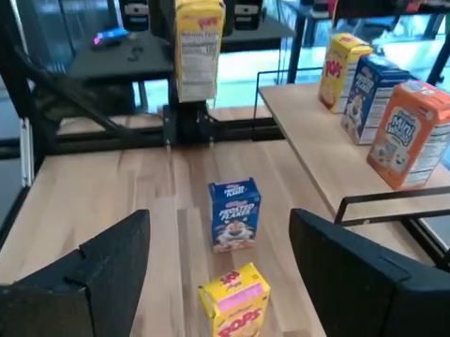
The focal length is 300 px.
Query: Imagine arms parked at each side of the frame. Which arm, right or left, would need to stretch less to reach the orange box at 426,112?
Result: Right.
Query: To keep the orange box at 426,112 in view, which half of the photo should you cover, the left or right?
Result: Left.
